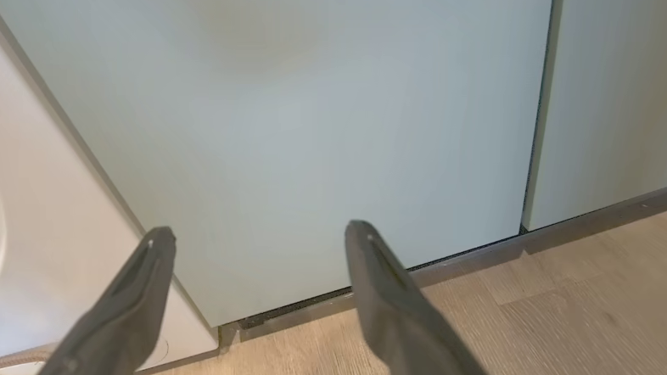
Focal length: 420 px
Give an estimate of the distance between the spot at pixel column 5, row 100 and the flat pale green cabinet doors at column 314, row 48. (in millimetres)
Around 245 millimetres.
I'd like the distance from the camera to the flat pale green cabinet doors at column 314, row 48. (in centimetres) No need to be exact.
Around 33 centimetres.
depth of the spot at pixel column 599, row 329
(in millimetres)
Around 554 millimetres.
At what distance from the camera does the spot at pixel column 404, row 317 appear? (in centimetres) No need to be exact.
Around 8 centimetres.
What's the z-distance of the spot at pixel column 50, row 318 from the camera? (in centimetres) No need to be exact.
Around 44 centimetres.
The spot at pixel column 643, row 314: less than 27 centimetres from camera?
No.
